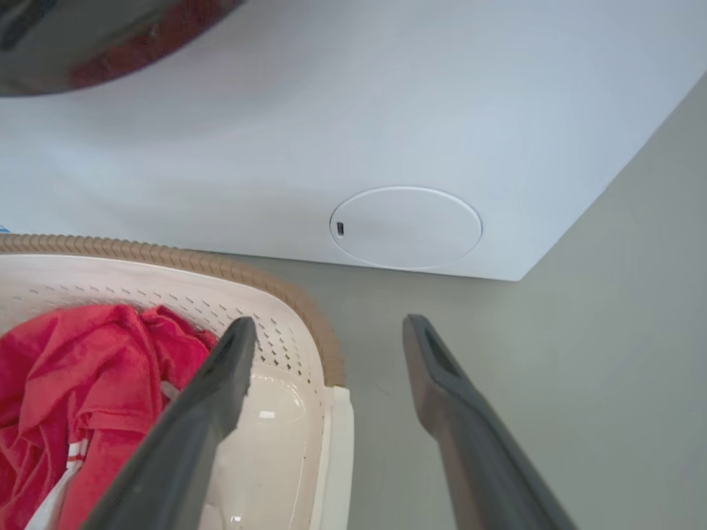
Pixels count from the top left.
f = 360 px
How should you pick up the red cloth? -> Pinch a raised fold of the fabric and lift it straight up so it doesn't snag on the rim.
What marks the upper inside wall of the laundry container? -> Rows of small holes
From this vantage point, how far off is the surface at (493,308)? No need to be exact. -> Roughly 32 cm
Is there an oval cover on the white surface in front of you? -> Yes, there is.
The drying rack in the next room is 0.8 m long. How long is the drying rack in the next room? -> The drying rack is 0.8 m long.
